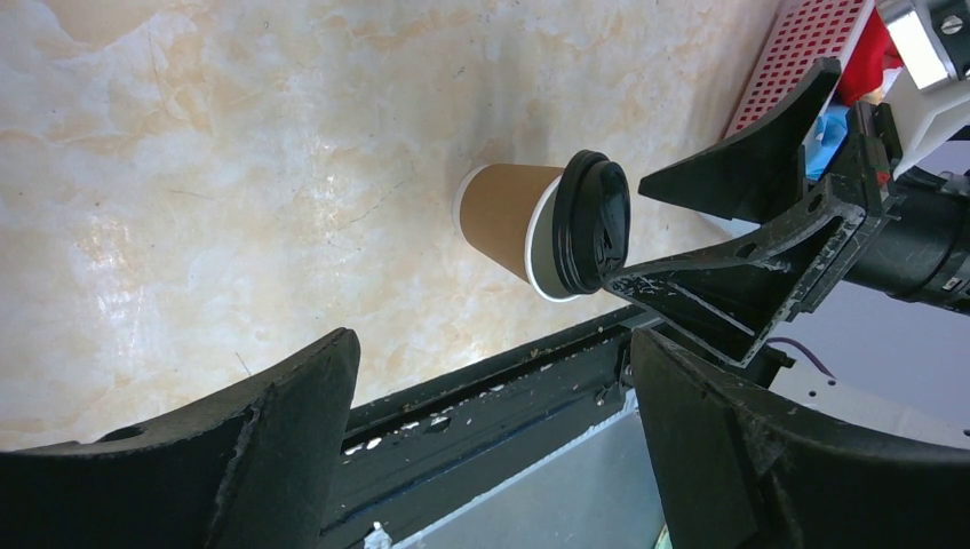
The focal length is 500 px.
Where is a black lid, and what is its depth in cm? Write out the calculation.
Pixel: (590, 214)
Edges: (591, 151), (591, 293)
Apparent size = 293 − 151 = 142 px
True size ≈ 8.4 cm
Distance from the camera = focal length × true size ÷ apparent size = 500 × 8.4 ÷ 142 = 29.6 cm
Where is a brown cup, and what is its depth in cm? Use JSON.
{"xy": [507, 193], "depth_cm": 30.9}
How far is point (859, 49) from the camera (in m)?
0.48
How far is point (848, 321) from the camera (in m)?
0.75
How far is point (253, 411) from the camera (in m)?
0.08
